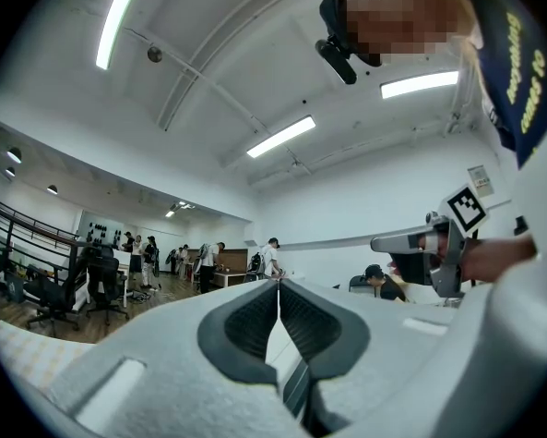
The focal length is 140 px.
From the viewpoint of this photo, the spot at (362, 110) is 1.68m away.
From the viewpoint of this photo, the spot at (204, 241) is 5.40m away.
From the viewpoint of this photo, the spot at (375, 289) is 1.83m away.
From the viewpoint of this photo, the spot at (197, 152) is 2.65m away.
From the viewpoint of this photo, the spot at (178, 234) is 5.45m away.
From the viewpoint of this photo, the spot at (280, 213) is 3.40m away.
